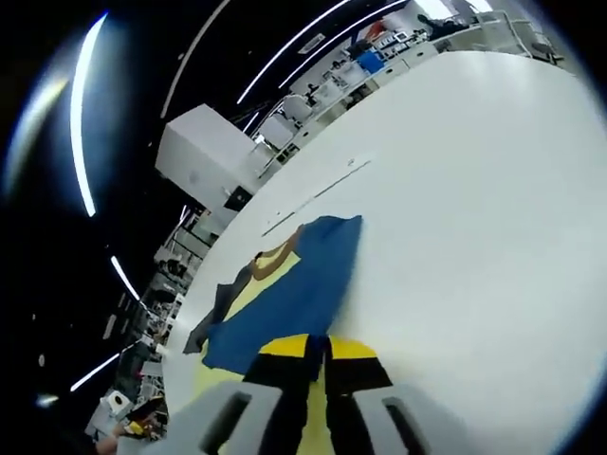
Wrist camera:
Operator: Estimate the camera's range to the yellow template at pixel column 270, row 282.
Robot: I'd say 262 mm.
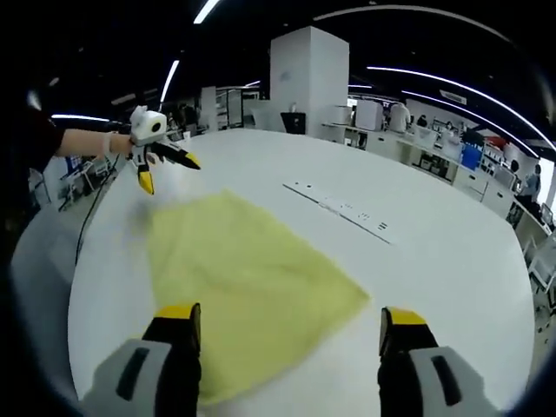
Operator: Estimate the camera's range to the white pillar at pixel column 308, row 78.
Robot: I'd say 2086 mm.
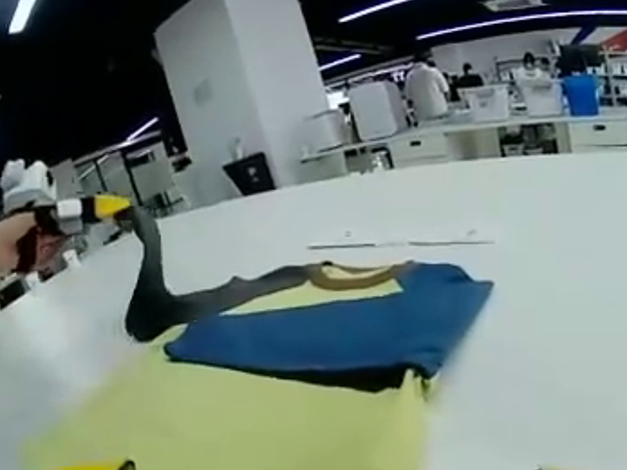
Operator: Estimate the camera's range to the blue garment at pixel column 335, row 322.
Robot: I'd say 344 mm.
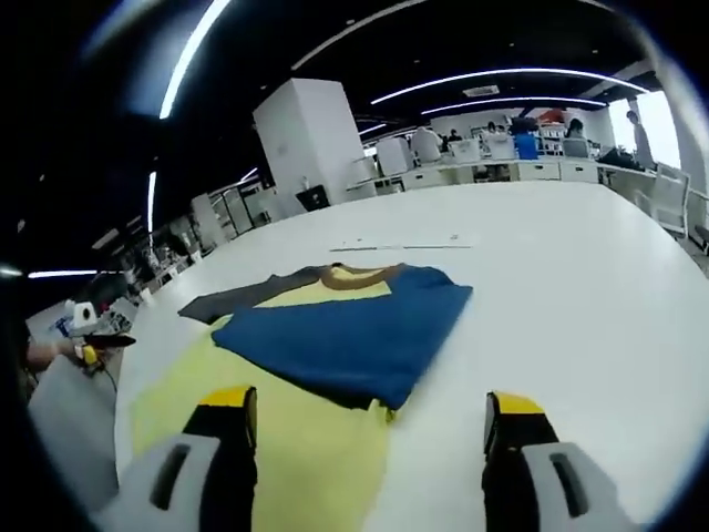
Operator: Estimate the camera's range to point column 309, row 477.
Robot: I'd say 102 mm.
